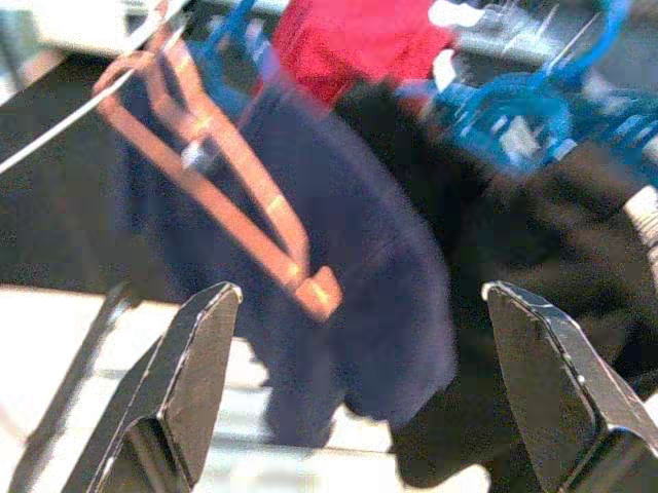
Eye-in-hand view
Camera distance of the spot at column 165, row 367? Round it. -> Estimated at 3 inches.
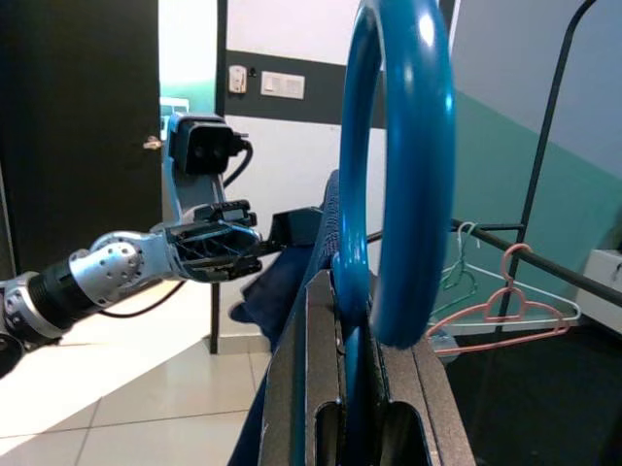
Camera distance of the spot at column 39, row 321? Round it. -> Estimated at 13 inches.
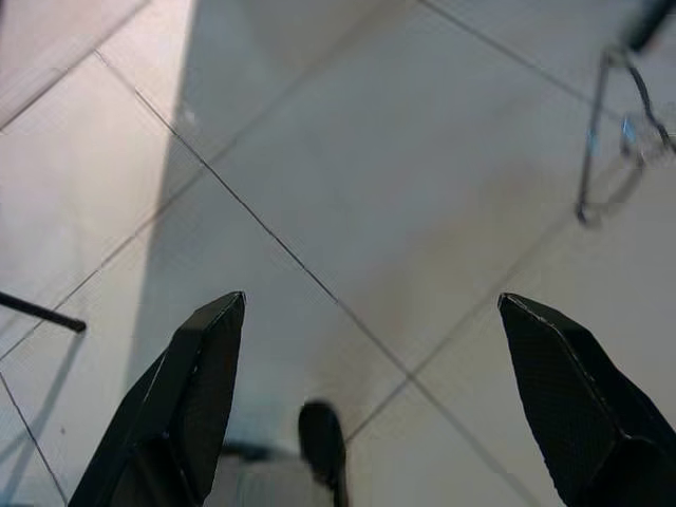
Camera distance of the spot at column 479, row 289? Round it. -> Estimated at 27 inches.
